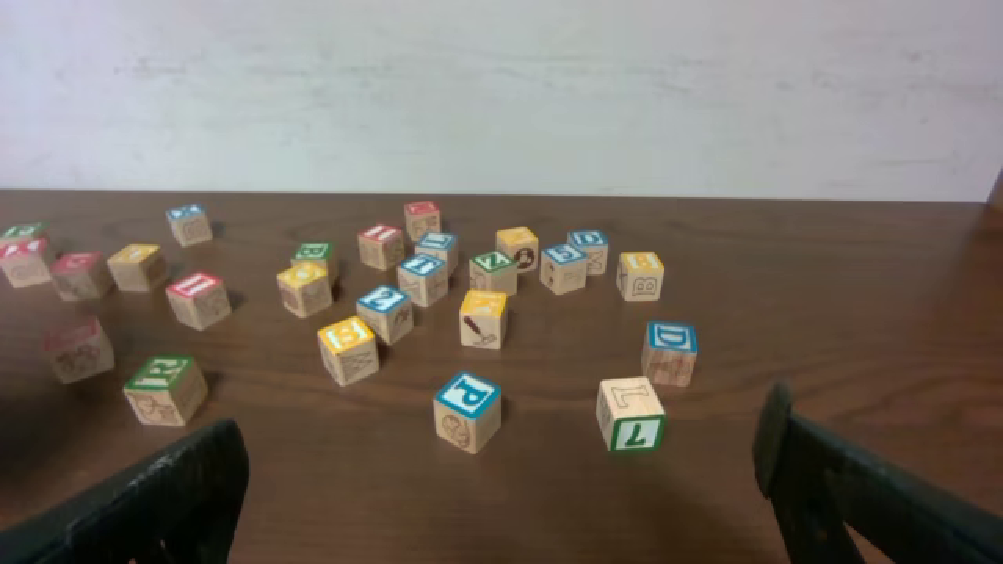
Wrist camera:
* **the blue-faced cube at <467, 400> z-depth (millimetres):** 288
* **the blue-faced cube at <467, 400> est. width (millimetres):** 42
